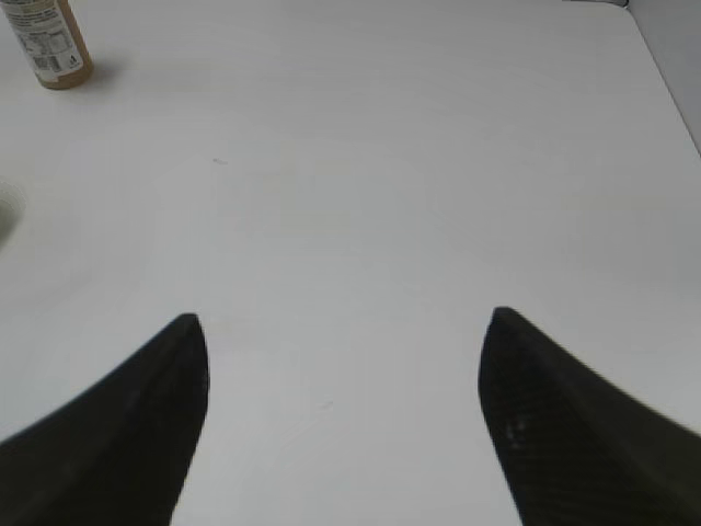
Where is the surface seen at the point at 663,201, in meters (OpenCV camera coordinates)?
(0.244, -0.033, 0.425)

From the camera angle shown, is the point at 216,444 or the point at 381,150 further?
the point at 381,150

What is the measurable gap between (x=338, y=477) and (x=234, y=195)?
224 millimetres

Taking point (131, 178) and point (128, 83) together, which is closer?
point (131, 178)

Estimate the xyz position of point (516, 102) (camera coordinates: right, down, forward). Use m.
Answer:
(0.150, -0.129, 0.497)

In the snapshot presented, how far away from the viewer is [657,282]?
37.8 cm

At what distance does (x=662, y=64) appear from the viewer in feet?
1.75

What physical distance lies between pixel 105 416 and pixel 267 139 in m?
0.40

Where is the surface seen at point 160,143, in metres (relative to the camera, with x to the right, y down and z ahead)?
(-0.163, -0.084, 0.456)

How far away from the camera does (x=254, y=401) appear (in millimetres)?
322

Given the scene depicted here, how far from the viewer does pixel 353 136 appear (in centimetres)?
46.6

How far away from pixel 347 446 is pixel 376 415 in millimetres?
24

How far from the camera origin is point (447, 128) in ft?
1.55

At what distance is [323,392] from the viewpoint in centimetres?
32.5

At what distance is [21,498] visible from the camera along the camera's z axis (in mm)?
58

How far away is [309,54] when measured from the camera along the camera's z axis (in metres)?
0.54

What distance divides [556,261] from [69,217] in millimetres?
361

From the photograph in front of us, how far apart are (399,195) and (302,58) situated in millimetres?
202

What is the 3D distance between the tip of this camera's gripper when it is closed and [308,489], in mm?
204

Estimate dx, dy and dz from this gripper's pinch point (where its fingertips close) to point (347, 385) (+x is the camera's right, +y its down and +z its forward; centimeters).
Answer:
(-0.2, 6.2, 20.8)

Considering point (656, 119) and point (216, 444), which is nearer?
point (216, 444)

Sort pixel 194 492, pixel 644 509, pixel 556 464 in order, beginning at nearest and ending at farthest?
1. pixel 644 509
2. pixel 556 464
3. pixel 194 492

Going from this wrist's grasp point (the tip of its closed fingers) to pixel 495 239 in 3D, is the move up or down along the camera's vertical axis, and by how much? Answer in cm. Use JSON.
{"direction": "up", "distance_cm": 2.8}

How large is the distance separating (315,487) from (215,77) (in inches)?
14.98

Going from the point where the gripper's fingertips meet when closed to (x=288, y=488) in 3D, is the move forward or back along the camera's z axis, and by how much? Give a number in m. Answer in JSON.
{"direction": "forward", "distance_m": 0.172}

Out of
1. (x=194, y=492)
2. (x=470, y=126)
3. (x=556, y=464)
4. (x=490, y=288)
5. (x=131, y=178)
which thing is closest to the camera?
(x=556, y=464)

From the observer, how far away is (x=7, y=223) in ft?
1.31
